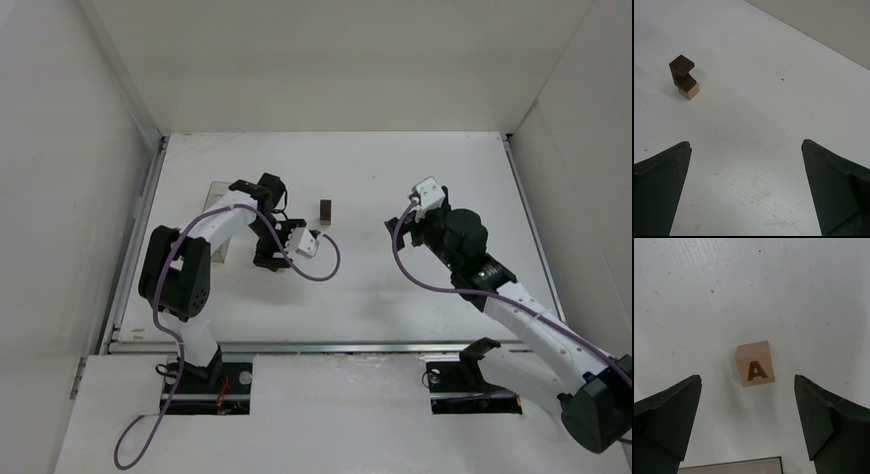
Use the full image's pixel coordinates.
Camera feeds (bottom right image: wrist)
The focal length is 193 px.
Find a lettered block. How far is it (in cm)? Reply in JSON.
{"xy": [753, 363], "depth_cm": 15.2}
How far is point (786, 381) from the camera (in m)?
0.20
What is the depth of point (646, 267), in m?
0.15
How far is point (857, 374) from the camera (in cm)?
19.9
